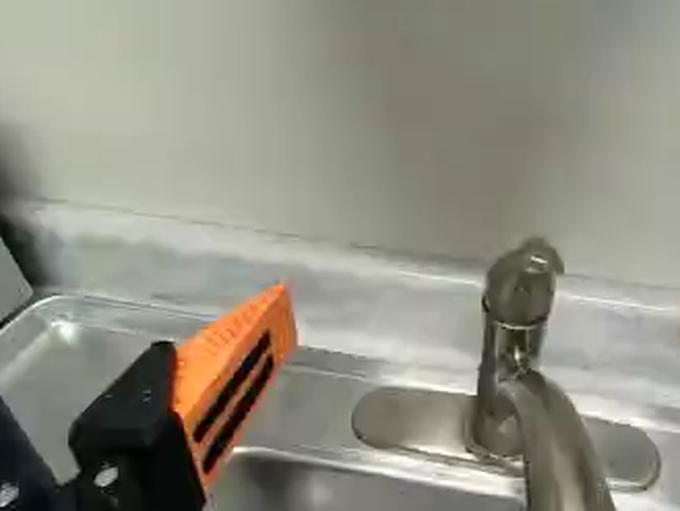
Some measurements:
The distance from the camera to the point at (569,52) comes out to 303 mm.
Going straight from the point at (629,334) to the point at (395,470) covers 231 mm.
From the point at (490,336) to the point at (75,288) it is 482 mm.
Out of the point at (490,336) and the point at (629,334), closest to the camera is the point at (490,336).
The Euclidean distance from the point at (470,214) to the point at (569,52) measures 167 mm.
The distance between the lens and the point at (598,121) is 326 mm.
